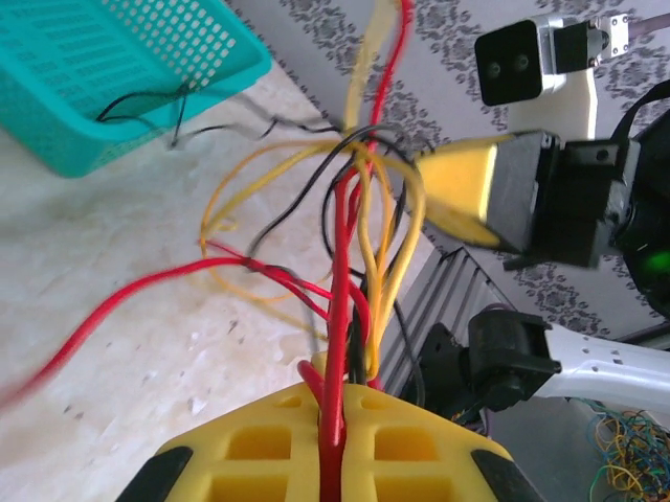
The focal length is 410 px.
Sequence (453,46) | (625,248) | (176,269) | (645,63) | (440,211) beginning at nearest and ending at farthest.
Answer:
(440,211), (625,248), (176,269), (645,63), (453,46)

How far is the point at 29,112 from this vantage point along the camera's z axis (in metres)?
0.287

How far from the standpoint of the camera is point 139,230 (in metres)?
0.366

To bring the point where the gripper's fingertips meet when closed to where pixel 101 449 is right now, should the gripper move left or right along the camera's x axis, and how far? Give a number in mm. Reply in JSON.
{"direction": "left", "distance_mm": 151}

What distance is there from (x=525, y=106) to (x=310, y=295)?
0.935 ft

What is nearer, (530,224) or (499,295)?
(530,224)

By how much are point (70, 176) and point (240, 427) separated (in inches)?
13.86

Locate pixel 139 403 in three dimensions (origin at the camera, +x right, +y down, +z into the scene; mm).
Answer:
(-137, 109, 298)

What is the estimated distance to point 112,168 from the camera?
1.247 feet

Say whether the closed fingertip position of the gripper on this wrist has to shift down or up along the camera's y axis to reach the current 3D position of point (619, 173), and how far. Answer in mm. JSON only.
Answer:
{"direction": "up", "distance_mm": 73}

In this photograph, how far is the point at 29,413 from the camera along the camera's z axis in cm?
25.7

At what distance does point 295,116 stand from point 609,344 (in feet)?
1.603

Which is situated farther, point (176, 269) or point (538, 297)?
point (538, 297)

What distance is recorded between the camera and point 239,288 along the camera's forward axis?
1.318 feet

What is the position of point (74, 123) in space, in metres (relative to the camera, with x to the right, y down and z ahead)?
(-0.159, -0.082, 0.256)

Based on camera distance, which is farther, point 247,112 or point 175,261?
point 247,112

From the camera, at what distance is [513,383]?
0.379m

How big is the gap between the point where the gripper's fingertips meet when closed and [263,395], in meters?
0.288

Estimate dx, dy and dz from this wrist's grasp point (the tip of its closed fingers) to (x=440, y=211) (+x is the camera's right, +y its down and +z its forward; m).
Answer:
(0.054, -0.055, 0.109)

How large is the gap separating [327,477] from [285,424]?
1.3 cm

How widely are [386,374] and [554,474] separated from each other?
31.4 cm

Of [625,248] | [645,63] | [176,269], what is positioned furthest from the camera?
[645,63]

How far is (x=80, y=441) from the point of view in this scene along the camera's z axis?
26.5cm

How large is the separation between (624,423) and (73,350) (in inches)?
32.42

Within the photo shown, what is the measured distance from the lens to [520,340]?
39.8 centimetres

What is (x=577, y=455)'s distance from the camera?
62.6 centimetres

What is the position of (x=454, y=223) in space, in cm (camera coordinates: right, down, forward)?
(6.4, -1.6, 20.9)
